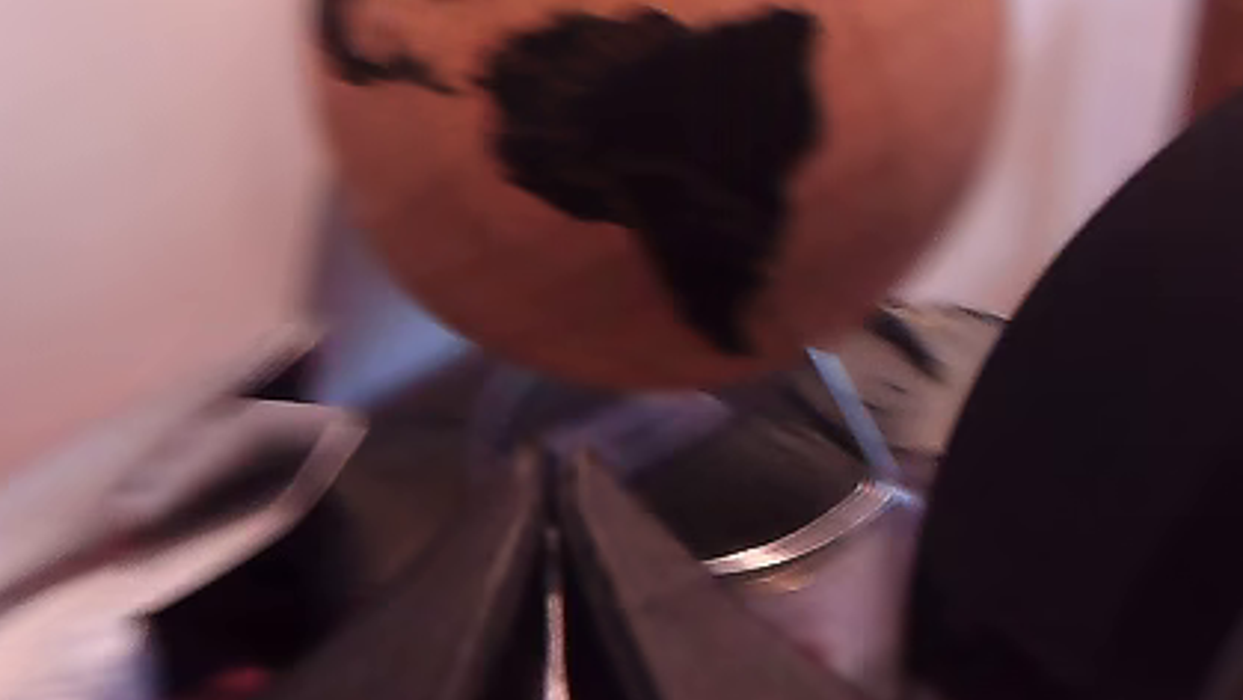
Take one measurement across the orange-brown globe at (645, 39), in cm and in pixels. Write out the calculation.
Actual size ≈ 21.2 cm
Edges: (320, 60), (1001, 17)
Size in pixels = √((1001 - 320)² + (60 - 17)²) = 682 px
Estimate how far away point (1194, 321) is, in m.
0.164
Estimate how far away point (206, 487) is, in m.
0.462
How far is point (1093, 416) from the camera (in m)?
0.171
